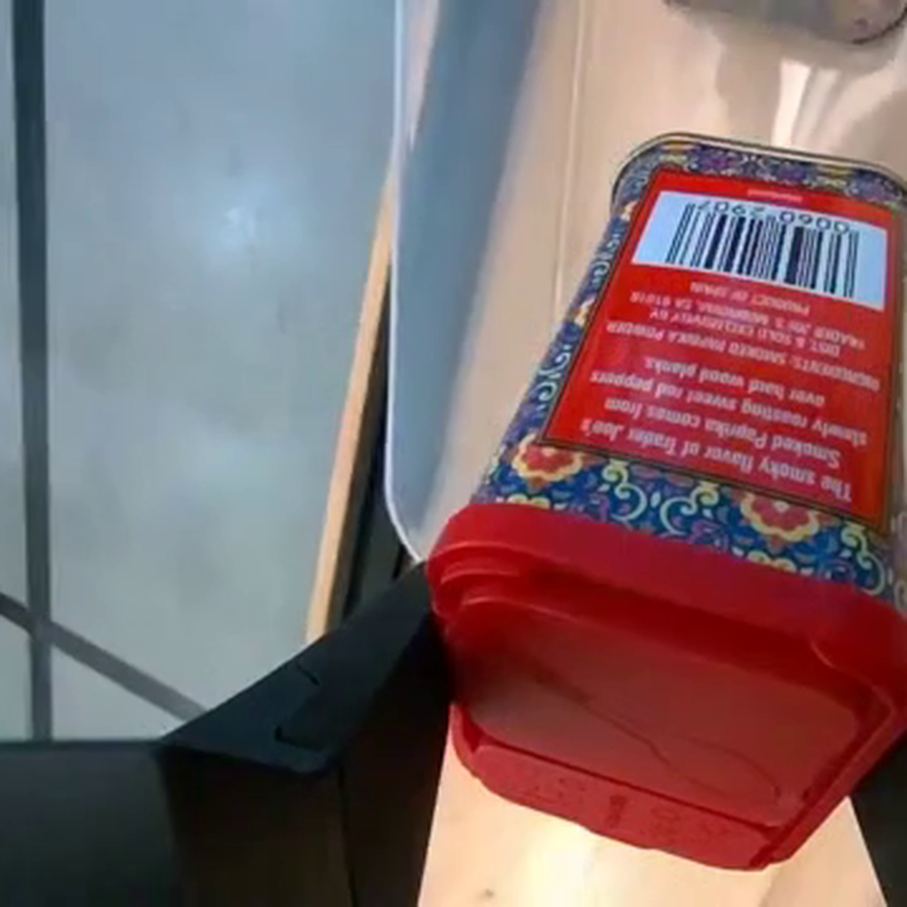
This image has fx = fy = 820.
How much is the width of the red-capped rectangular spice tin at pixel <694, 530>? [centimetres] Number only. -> 4.0
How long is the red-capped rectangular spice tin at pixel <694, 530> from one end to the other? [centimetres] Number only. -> 9.5
